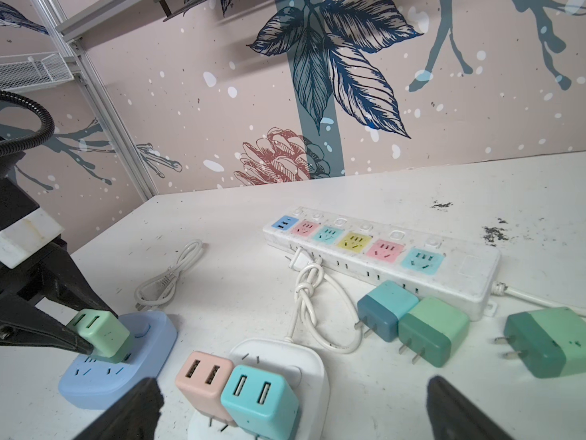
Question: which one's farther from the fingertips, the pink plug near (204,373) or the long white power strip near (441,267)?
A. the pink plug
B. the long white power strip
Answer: B.

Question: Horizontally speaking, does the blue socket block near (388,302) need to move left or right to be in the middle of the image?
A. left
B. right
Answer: A.

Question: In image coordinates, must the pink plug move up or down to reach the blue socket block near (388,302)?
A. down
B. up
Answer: B.

